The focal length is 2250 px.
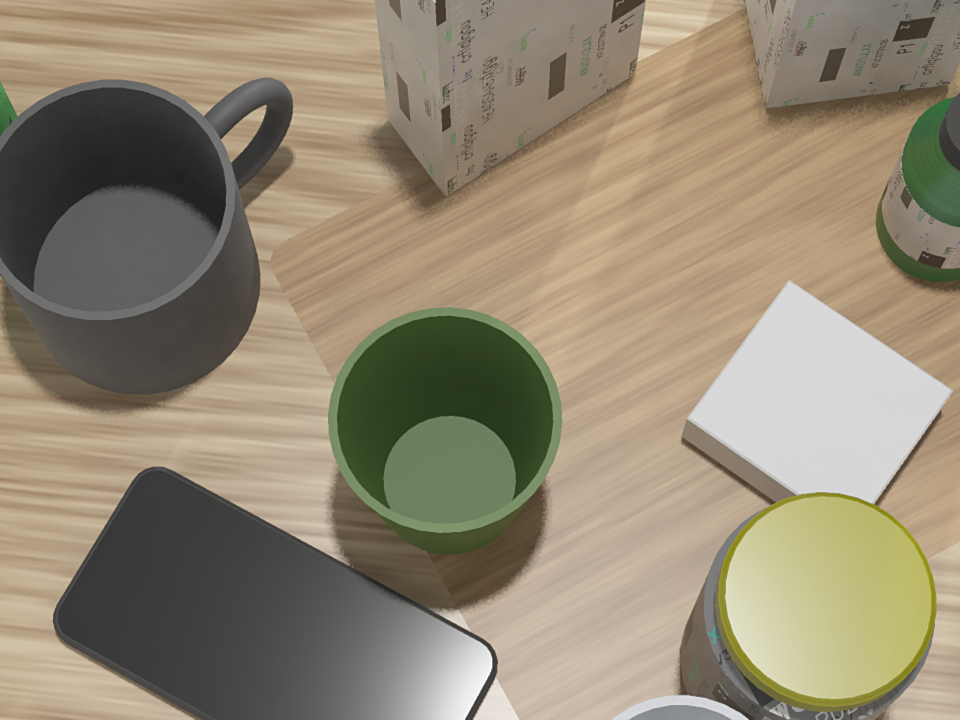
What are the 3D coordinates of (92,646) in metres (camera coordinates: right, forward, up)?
(-0.138, 0.800, -0.102)

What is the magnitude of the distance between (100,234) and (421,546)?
0.572 ft

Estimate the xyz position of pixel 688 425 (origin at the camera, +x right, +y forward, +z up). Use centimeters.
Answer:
(7.5, 81.3, -2.4)

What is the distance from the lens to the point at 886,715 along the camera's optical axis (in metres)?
0.800

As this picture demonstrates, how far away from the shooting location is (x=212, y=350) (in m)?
0.822

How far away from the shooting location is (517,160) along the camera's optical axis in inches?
34.02

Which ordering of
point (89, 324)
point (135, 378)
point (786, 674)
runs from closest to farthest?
point (786, 674)
point (89, 324)
point (135, 378)

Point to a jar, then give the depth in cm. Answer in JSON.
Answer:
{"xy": [811, 613], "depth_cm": 69.0}

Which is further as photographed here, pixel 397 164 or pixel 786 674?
pixel 397 164

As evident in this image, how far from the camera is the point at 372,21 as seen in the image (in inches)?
34.74

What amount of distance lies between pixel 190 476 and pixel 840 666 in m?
0.264

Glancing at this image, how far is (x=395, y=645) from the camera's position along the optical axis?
80.0 centimetres

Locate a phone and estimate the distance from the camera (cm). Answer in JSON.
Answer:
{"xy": [258, 619], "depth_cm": 80.3}

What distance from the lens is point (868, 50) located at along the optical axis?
830mm

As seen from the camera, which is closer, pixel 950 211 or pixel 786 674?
pixel 786 674

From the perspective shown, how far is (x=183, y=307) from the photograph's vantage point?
2.518 ft

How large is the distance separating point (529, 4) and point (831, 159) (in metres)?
0.169

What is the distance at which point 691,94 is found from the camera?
87.2cm

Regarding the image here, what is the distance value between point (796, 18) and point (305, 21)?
20.1cm
